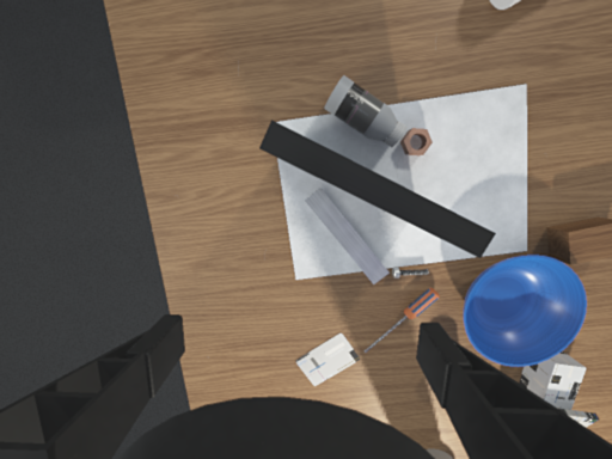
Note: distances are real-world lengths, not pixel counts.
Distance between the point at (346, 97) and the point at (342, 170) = 16.1 centimeters
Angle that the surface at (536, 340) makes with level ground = 55°
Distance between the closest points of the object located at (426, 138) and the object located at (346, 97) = 0.8 centimeters
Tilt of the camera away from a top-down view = 11°
